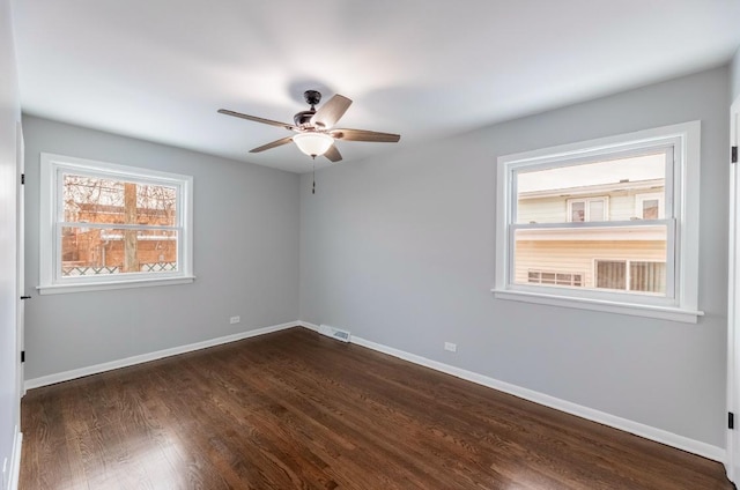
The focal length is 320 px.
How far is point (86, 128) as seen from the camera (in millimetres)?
3297

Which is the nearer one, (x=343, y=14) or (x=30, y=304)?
(x=343, y=14)

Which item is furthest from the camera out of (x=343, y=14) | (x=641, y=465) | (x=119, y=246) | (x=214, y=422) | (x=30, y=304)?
(x=119, y=246)

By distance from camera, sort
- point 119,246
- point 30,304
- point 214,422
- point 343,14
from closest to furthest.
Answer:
point 343,14 < point 214,422 < point 30,304 < point 119,246

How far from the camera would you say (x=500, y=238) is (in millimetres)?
3139

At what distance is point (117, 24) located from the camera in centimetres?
175

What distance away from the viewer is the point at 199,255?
4.21 metres

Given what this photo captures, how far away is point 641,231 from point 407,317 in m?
2.38

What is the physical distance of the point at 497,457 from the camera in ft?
7.04

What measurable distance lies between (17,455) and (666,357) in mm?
4288

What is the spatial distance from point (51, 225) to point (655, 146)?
528cm

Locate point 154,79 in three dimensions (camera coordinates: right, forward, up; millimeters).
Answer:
(-1534, 2309, 1180)

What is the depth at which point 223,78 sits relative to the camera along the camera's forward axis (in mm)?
2287

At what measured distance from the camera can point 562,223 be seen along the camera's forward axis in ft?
9.35

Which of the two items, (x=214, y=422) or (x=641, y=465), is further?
(x=214, y=422)

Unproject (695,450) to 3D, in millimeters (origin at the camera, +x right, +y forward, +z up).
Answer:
(2194, 2188, -1383)

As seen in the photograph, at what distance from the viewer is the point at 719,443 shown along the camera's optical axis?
2.12m

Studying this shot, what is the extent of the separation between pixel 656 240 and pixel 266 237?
14.7 ft

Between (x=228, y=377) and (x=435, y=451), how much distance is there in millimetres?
2219

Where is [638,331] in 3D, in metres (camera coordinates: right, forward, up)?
(2.00, 2.41, -0.64)

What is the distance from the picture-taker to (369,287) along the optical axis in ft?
14.4

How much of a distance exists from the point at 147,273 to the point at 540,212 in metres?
4.36

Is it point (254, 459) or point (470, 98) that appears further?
point (470, 98)
